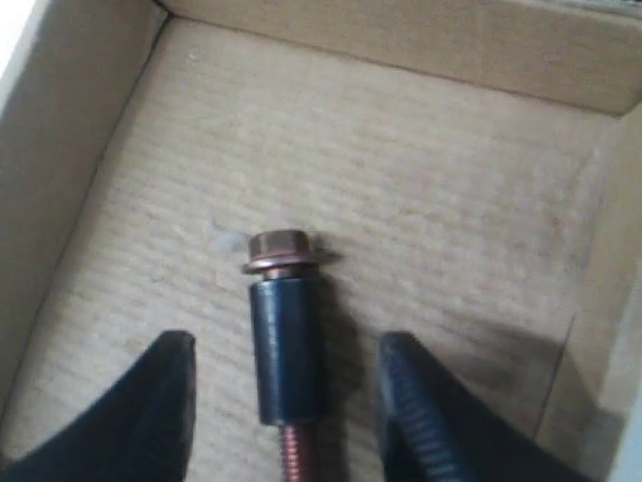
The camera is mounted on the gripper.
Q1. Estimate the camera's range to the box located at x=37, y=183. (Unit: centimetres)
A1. 17.5

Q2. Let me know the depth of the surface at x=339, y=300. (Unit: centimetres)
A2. 16.5

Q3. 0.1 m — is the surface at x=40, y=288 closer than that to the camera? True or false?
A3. false

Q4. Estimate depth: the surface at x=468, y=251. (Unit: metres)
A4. 0.159

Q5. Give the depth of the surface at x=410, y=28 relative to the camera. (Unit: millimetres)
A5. 150

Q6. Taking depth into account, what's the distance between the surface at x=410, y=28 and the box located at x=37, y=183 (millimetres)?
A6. 112

